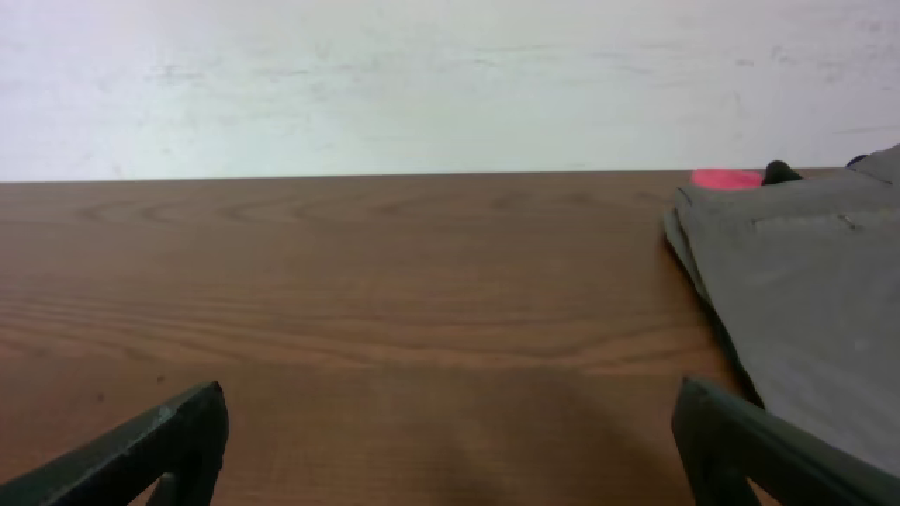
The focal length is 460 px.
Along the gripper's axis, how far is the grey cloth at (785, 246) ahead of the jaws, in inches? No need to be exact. 10 in
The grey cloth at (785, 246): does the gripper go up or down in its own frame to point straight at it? down
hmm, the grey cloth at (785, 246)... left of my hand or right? right
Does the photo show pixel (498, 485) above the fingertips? no
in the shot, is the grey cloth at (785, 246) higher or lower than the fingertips higher
